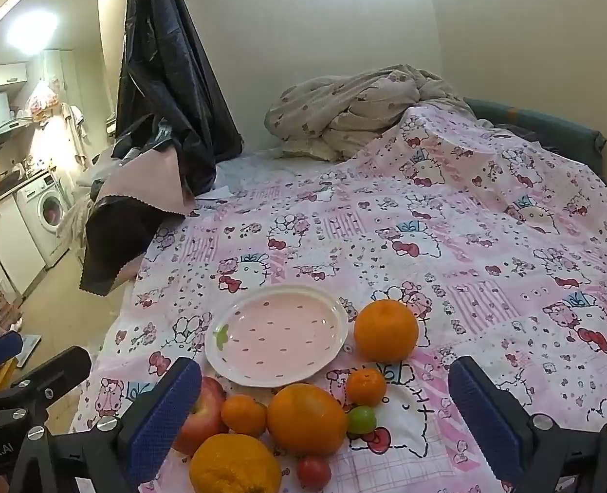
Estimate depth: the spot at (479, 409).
7.6 centimeters.

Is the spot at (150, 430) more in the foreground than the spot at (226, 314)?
Yep.

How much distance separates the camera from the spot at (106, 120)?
303.3 centimeters.

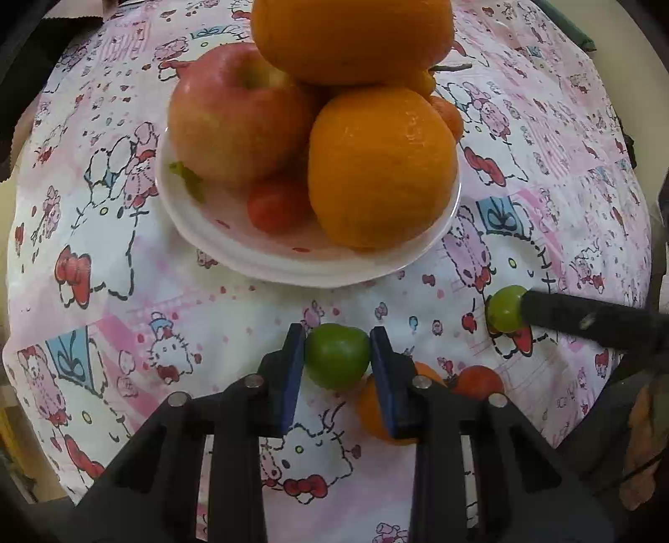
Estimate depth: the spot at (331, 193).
9.8 centimeters.

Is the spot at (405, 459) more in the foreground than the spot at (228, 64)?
Nope.

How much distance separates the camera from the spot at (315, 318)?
13.5 centimeters.

